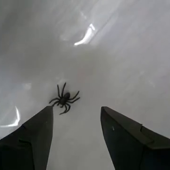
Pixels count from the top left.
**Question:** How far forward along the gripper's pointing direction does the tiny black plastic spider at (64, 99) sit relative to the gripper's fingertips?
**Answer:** 52 mm

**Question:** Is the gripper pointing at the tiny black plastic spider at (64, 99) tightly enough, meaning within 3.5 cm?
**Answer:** yes

